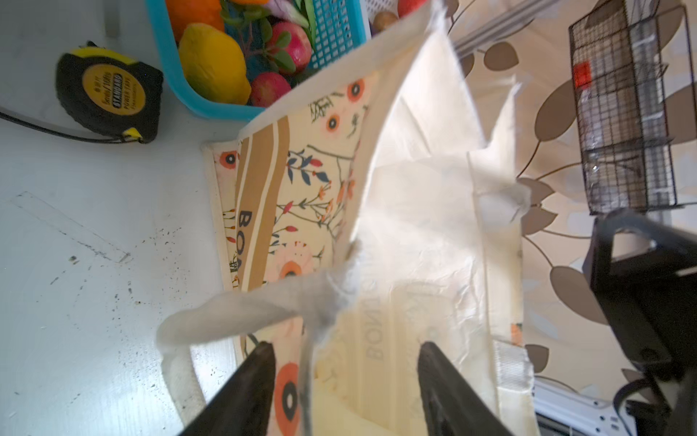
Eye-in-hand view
In this picture, how far from the camera is the spot at pixel [468, 412]? Reply in plain English. Answer: The distance between the lens and the spot at pixel [468, 412] is 2.4 in.
Please report the distance between the lens and the spot at pixel [59, 170]. Reply in plain English. Answer: The camera sees the spot at pixel [59, 170] at a depth of 8.5 in.
Measure how far the spot at pixel [546, 282] and the spot at pixel [59, 170] are from each other. Reply in plain English. Answer: A straight line from the spot at pixel [546, 282] to the spot at pixel [59, 170] would be 36.6 in long.
Where along the depth axis is the spot at pixel [272, 246], counting from the camera? Reply in plain English. Answer: Seen from the camera, the spot at pixel [272, 246] lies at a depth of 6.6 in.
What distance is the spot at pixel [546, 282] from the camera at? Reply in plain English. Answer: The spot at pixel [546, 282] has a depth from the camera of 25.9 in.
Report the depth value at the spot at pixel [477, 190]. Reply in plain English. Answer: The distance between the camera and the spot at pixel [477, 190] comes out to 8.1 in.
what depth is the spot at pixel [163, 319] at
Reply in plain English. Answer: Looking through the camera, the spot at pixel [163, 319] is about 10.1 in away.
